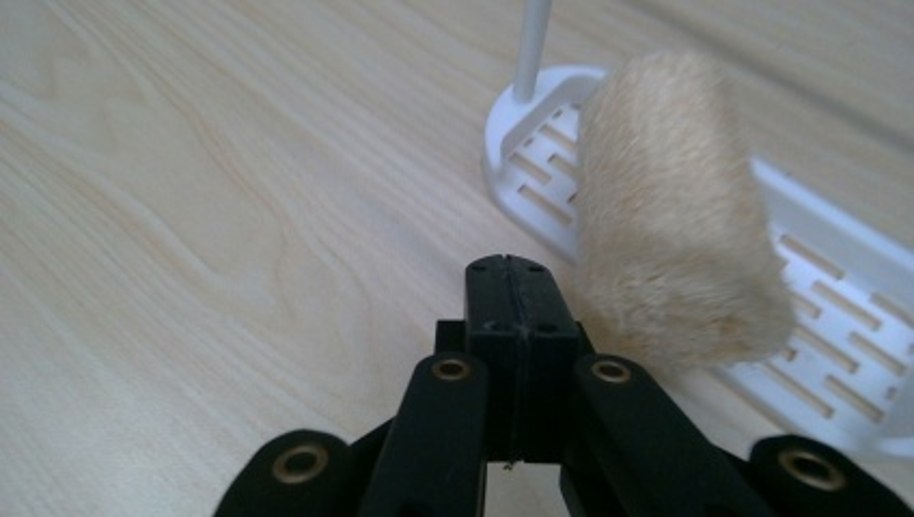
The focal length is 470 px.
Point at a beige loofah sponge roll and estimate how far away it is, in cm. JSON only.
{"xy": [684, 296], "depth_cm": 10.3}
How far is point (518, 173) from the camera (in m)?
0.169
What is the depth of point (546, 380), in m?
0.075
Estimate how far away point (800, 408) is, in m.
0.136
